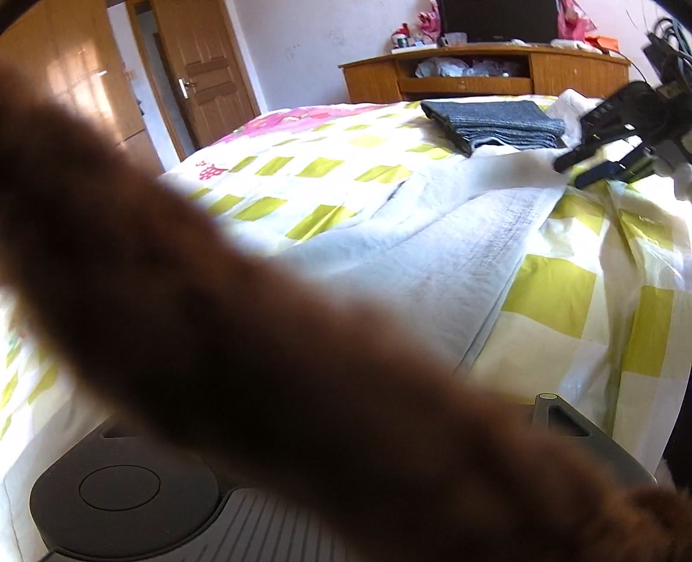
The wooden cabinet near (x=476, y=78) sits 96 centimeters from the camera.
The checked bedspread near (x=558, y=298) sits 17 centimeters from the camera.
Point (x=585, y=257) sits 18 centimeters from the camera.
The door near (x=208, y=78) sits 203 centimeters from the camera.
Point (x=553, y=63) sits 73 centimeters from the camera.
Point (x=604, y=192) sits 24 centimeters from the camera.
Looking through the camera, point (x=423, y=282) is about 19 centimeters away.
